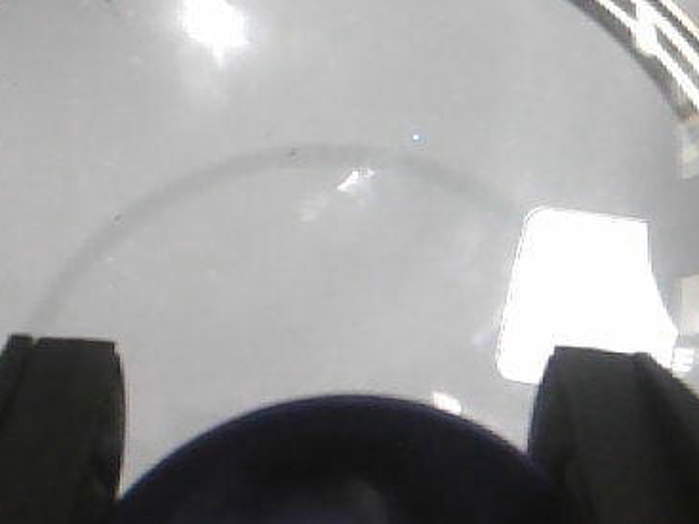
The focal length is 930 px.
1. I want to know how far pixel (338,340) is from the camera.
The depth is 10 inches.
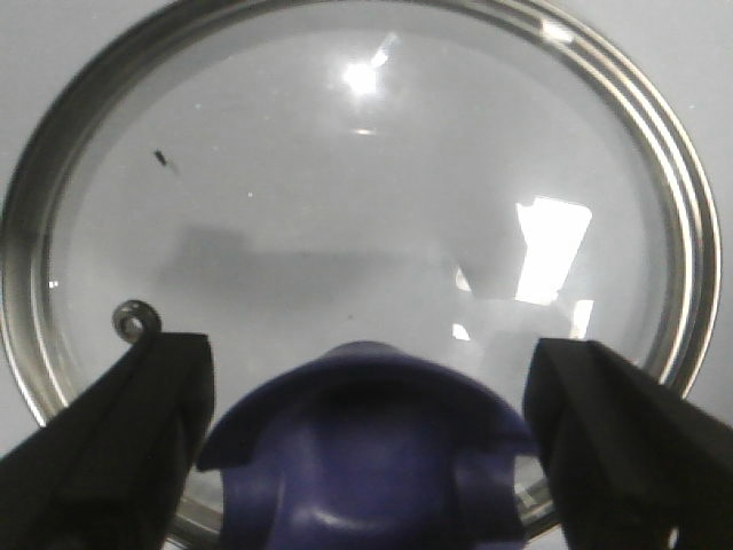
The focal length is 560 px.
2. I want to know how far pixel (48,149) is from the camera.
The depth is 5 inches.
